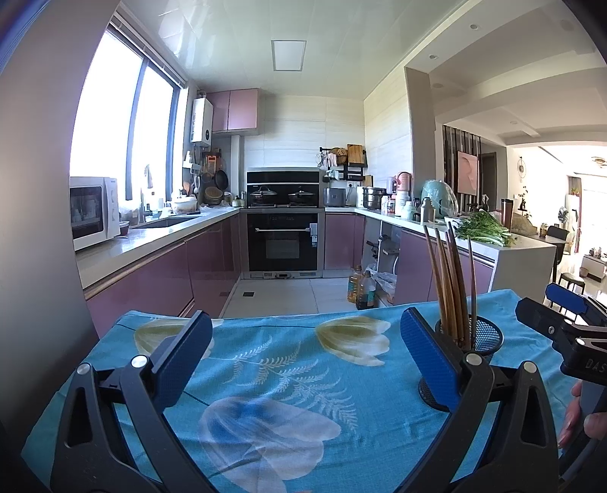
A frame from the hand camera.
Depth order question: does the oven located at 283,243 come after the surface at 496,197 going away from the camera? Answer yes or no. no
So how far away from us is the surface at 236,90 in this picture? I need it in m. 2.34m
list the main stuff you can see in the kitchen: microwave, oven, sink, cabinets, pans, chopsticks in a holder, leafy greens, tablecloth
What's nearer the camera in this picture, the surface at 480,164 or the surface at 253,264? the surface at 253,264
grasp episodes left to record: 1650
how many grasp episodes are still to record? 1650 episodes
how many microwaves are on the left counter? one
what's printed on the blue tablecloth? leaf and petal shapes
